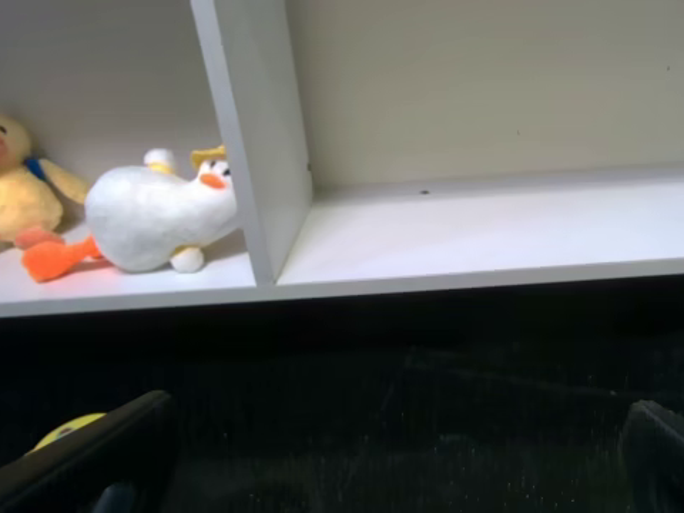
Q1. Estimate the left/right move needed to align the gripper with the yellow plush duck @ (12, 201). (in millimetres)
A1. Left 325 millimetres.

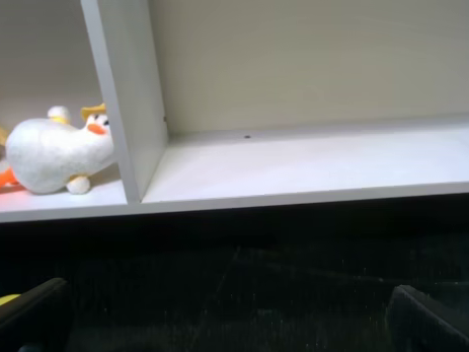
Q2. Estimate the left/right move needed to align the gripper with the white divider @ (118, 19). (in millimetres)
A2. Left 102 millimetres.

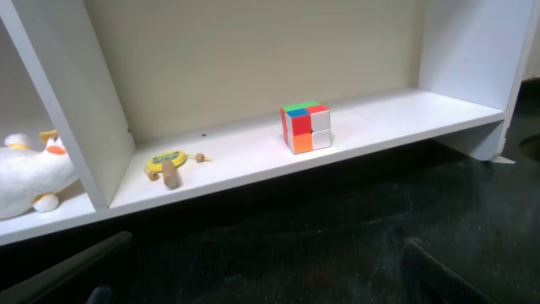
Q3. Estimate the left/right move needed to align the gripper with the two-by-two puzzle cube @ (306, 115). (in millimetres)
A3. Right 41 millimetres.

